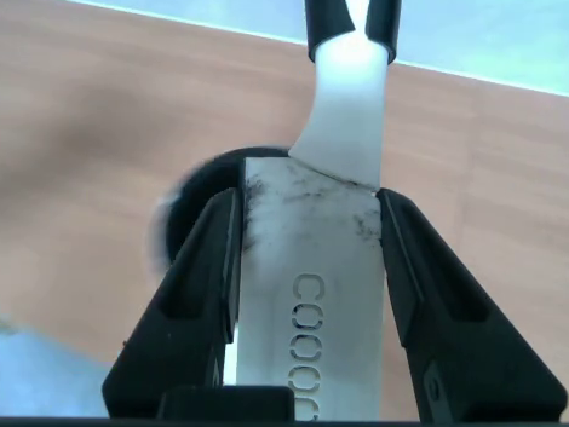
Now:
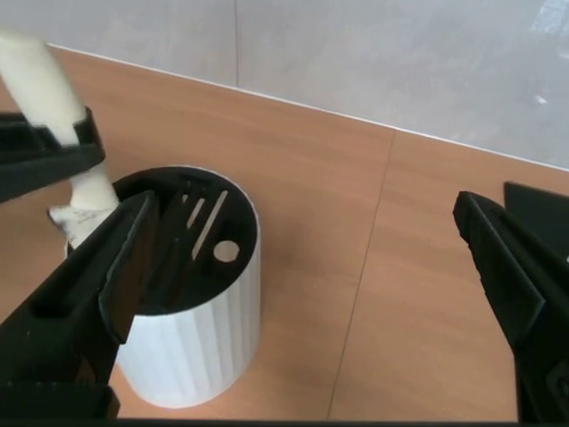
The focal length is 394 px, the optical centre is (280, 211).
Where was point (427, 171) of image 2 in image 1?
[523, 129]
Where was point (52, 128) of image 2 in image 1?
moved
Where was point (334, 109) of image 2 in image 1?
[409, 62]
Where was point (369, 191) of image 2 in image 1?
[457, 156]
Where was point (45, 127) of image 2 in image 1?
moved
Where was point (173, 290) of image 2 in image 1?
hidden
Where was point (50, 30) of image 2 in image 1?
out of view
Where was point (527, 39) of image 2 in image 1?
out of view
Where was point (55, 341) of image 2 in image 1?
on the gripper
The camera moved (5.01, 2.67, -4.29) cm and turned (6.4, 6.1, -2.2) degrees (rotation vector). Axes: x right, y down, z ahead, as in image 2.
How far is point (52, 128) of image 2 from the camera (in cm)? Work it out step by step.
Match in image 1: it moved, so can't triangulate
Depth by eye ~ 22.1 cm
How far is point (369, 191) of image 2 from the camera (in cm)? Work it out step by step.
Match in image 1: (457, 156)
Lens distortion: small
With the camera's turn undone = (457, 156) rotated by (-6.4, -6.1, 2.2) degrees = (409, 207)
Parallax in x = 409 - 369 = 40 px
Pixels from centre = 409 - 280 = 129 px
Depth = (focal length * move right - pixels from centre * move ahead) / parallax = (394 * 5.01 - 129 * (-4.29)) / 40 = (1973.94 - (-553.41)) / 40 = 2527.35 / 40 = 63.2 cm
